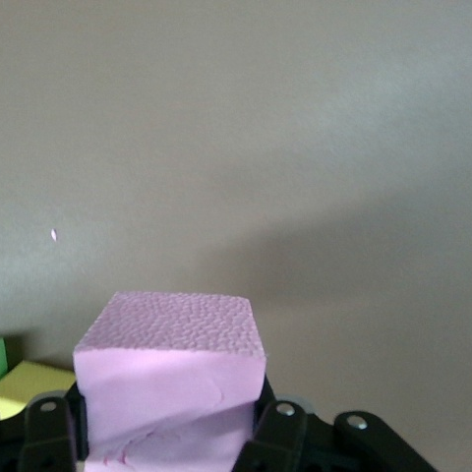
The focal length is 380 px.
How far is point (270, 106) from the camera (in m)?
0.306
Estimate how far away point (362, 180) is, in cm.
31.3
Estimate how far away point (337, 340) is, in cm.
32.4
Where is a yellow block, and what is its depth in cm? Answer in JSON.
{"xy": [30, 379], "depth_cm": 29.6}
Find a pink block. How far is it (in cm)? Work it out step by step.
Position in the image: (170, 364)
Edges: (77, 381), (261, 382)
Span in the image = sqrt((261 - 77)^2 + (382 - 381)^2) = 184 px
Real span ≈ 5.7 cm
Depth = focal length * real span / span in the image = 380 * 5.7 / 184 = 11.8 cm
